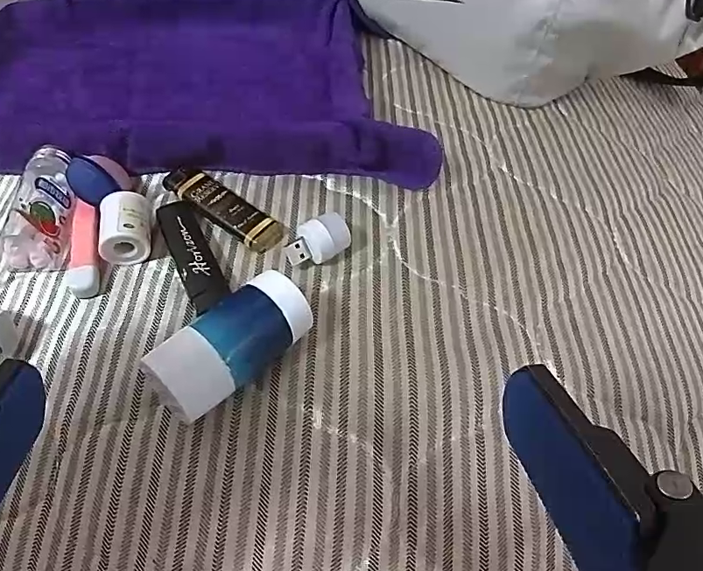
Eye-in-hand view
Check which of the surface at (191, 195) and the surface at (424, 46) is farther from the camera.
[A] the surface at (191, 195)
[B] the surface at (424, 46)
B
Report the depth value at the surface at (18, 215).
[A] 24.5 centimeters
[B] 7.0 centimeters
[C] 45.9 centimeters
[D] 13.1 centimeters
A
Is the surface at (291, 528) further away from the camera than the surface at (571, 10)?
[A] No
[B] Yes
A
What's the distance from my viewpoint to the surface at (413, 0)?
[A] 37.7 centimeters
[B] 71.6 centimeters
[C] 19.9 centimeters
A
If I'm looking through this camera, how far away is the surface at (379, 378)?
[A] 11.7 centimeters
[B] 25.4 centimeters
B
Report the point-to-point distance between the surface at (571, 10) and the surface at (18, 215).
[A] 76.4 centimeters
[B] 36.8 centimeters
B
